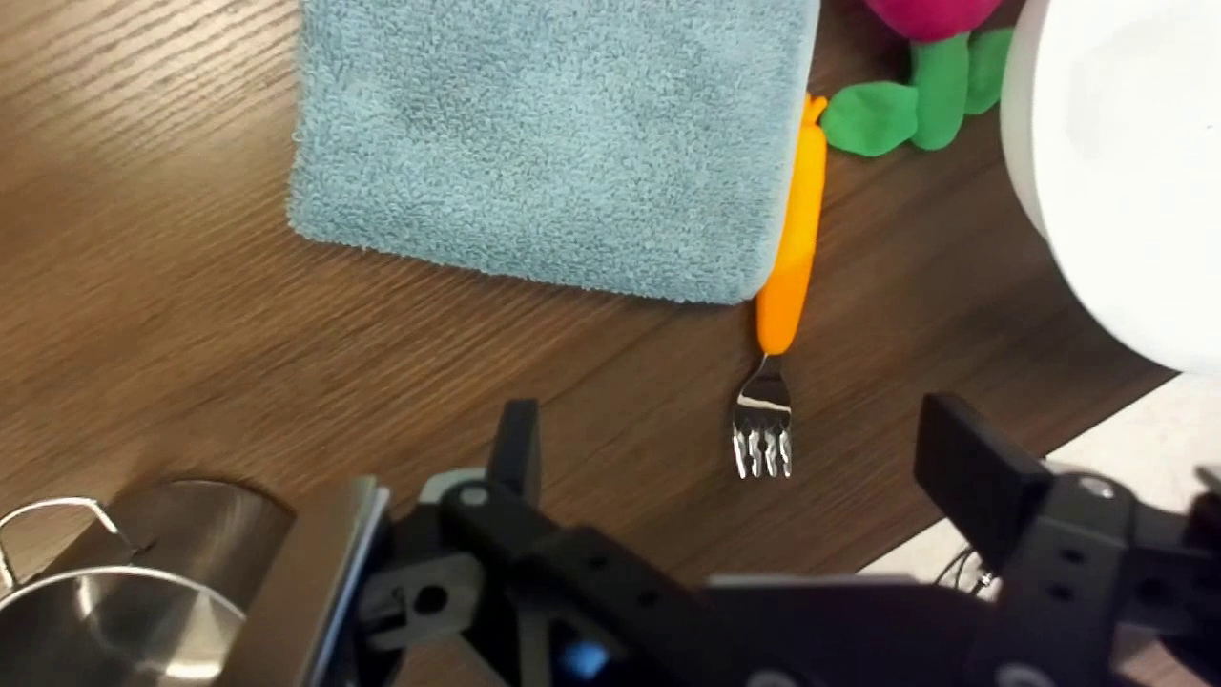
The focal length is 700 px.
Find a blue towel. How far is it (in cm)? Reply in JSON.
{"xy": [548, 139], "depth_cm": 23.5}
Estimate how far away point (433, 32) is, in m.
0.222
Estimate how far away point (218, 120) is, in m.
0.237
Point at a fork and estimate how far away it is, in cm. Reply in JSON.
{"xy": [760, 406], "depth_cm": 29.8}
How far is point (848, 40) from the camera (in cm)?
26.5
